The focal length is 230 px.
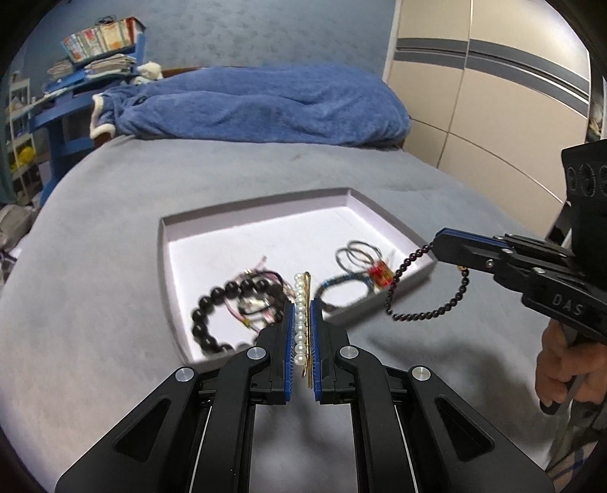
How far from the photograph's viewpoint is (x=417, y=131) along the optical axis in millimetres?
1449

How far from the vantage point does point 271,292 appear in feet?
0.676

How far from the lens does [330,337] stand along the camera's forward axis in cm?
8.8

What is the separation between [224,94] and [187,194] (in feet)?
2.226

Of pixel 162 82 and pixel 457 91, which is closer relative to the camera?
pixel 162 82

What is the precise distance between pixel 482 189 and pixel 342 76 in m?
1.022

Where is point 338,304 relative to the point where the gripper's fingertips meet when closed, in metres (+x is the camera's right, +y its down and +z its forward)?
(0.034, 0.018, 0.092)

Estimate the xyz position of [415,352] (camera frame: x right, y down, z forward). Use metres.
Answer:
(0.105, 0.096, 0.187)

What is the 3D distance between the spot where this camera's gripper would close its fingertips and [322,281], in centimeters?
11.7

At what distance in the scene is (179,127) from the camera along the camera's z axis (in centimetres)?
68.8

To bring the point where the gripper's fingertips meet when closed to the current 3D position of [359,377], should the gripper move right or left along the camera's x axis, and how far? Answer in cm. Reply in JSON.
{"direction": "right", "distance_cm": 1.8}

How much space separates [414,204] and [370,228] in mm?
206

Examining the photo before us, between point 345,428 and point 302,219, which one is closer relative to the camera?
point 345,428

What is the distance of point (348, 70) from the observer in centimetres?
95.0

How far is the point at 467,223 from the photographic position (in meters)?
0.456

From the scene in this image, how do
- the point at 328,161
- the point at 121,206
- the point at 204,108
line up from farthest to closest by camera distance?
the point at 204,108 > the point at 328,161 > the point at 121,206

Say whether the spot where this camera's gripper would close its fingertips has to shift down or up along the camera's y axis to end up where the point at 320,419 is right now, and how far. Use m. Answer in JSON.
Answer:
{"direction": "down", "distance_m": 0.085}

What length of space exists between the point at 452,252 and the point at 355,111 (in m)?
0.947

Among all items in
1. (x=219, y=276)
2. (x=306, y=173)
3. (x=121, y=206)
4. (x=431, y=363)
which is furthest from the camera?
(x=306, y=173)

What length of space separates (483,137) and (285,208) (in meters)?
1.397

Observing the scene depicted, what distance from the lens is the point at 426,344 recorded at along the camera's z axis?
7.65 inches

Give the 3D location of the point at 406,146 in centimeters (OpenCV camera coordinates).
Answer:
(81.4, -82.3, 158.5)

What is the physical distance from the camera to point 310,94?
871mm

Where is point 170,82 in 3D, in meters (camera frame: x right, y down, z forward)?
(-0.654, -0.828, 0.786)

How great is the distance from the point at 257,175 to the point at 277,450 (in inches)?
18.31

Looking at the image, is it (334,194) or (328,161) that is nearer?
(334,194)

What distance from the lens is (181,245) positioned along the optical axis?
0.837ft
